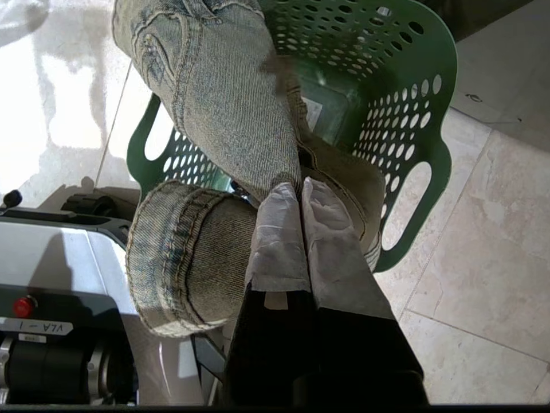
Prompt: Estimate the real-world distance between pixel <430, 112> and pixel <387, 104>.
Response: 15.7cm

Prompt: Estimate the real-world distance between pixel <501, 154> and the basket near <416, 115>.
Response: 35.8cm

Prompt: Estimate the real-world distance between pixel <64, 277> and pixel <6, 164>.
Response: 39.6cm

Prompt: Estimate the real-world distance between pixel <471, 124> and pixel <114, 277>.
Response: 67.1cm

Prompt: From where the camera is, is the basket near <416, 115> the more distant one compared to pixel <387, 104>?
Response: no

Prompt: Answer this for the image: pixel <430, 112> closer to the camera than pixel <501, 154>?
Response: yes

